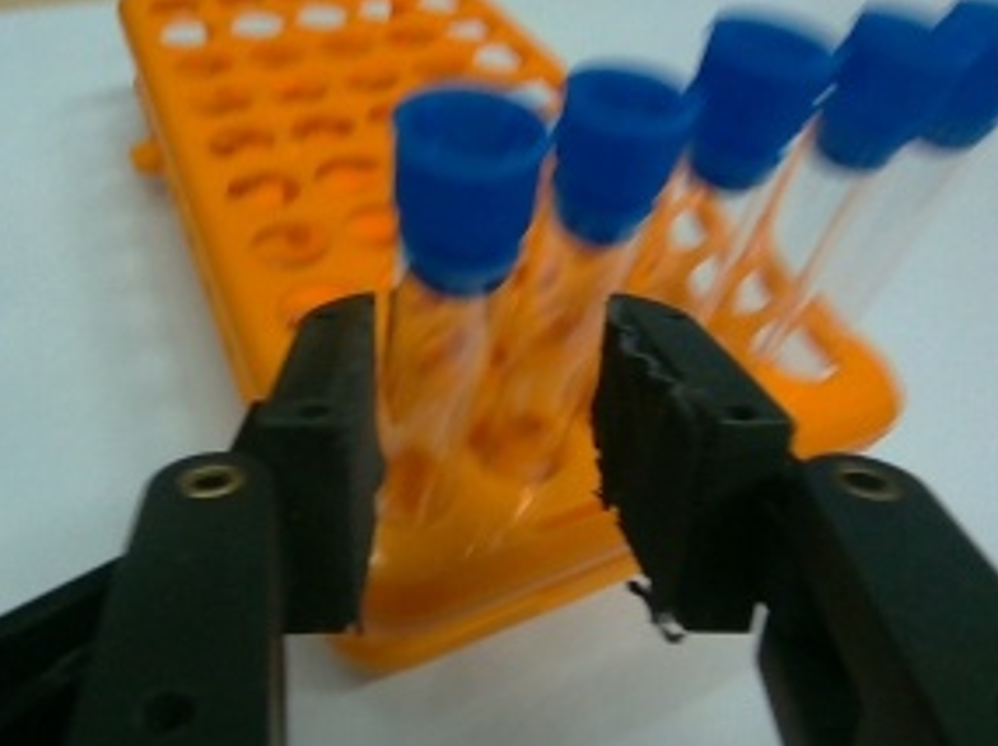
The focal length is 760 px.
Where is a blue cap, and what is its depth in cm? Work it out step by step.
Pixel: (625, 131)
Opposite edges: (575, 232), (644, 71)
Span in pixels = √((644 - 575)² + (232 - 71)²) = 175 px
Physical span ≈ 2.1 cm
Distance from the camera = focal length × physical span / span in pixels = 760 × 2.1 / 175 = 9.1 cm
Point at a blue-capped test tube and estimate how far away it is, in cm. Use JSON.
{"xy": [467, 134], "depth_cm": 8.7}
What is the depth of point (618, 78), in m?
0.093
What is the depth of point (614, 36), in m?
0.367
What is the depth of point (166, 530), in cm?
6.5
